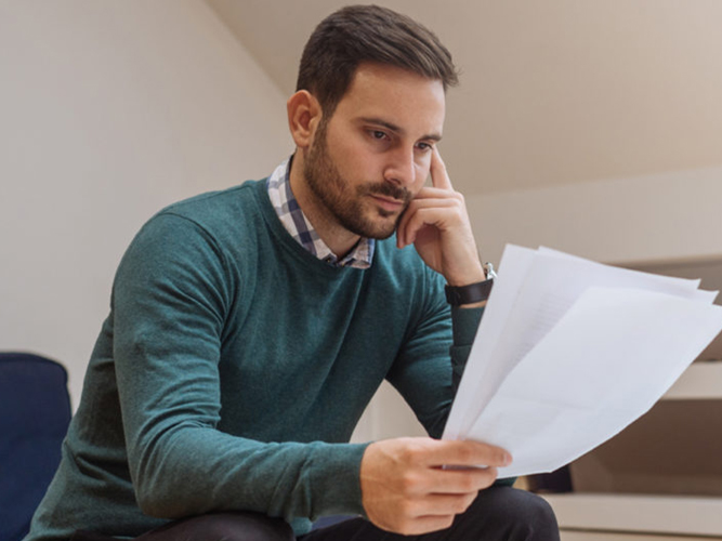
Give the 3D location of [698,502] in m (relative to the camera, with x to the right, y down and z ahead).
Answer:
(1.09, 0.75, 2.58)

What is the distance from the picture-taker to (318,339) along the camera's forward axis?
1094 mm

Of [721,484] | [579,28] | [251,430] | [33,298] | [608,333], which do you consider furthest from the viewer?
[721,484]

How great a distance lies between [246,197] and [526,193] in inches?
78.2

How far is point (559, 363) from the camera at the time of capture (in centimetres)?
63

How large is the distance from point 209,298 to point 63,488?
300 mm

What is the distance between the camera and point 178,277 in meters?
0.90

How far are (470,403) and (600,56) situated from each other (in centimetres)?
200

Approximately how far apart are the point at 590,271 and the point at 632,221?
88.1 inches

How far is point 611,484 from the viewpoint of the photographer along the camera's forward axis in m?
3.83

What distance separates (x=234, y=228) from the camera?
3.38 ft

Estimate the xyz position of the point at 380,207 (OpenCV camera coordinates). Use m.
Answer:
(0.03, -0.09, 1.09)

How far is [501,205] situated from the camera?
2.96 m

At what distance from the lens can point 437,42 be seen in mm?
1101

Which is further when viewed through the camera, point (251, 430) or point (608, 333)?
point (251, 430)

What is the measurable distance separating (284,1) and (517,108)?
2.72 ft

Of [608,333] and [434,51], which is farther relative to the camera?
[434,51]

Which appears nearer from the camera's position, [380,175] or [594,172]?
[380,175]

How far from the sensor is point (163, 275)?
0.90 m

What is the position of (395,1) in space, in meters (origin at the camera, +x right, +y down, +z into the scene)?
(0.11, -0.82, 2.43)

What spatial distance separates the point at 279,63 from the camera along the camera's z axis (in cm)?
270

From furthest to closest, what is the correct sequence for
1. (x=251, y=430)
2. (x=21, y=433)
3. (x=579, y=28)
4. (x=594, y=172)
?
1. (x=594, y=172)
2. (x=579, y=28)
3. (x=21, y=433)
4. (x=251, y=430)

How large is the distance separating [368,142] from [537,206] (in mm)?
1937
